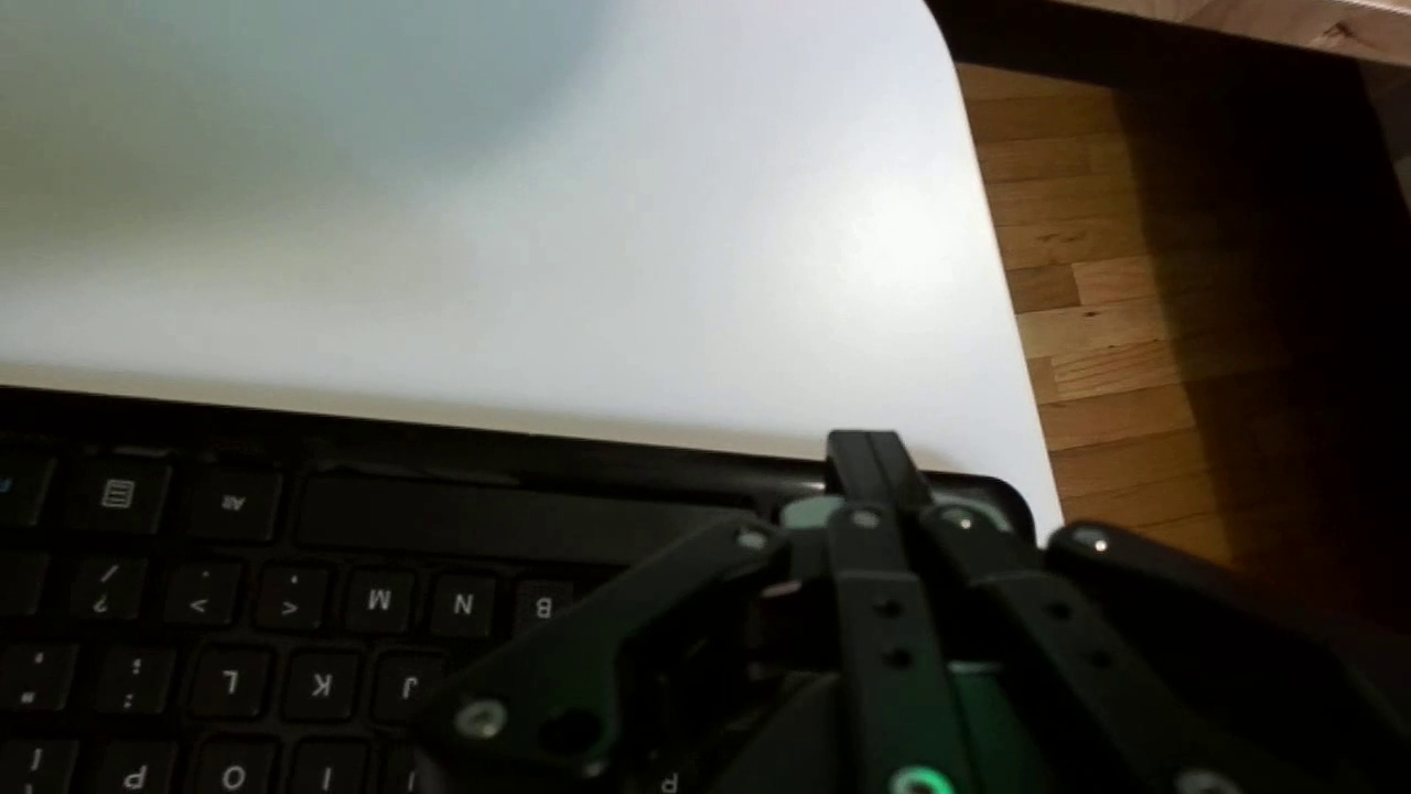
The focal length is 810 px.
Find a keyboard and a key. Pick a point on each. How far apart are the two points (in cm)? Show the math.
Keyboard: at (267, 560), depth ≈ 18.9 cm
Key: at (36, 665), depth ≈ 17.3 cm
Gap across the image ≈ 4.5 cm
Depth gap = 18.9 - 17.3 = 1.6 cm
Distance = sqrt(gap across the image^2 + depth gap^2) = sqrt(4.5^2 + 1.6^2) = 4.8 cm
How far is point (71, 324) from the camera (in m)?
0.205
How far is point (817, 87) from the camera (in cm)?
26.4
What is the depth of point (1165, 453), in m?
1.070
